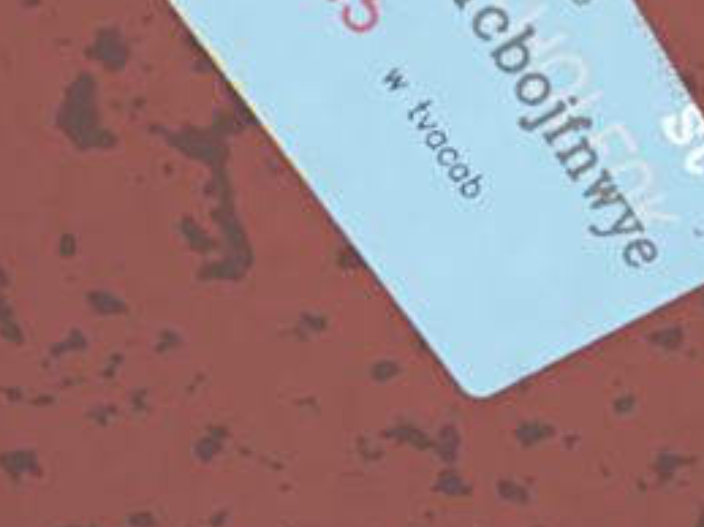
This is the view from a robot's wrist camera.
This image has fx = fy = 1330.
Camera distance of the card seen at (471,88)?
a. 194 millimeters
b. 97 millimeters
a

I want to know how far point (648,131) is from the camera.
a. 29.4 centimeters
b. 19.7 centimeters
b

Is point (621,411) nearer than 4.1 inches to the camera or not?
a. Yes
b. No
b

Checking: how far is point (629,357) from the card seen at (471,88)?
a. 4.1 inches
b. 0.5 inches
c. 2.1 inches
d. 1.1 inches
c

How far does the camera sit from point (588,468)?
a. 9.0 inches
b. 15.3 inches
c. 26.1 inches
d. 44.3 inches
a

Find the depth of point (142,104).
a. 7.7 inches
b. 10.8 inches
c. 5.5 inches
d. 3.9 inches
a

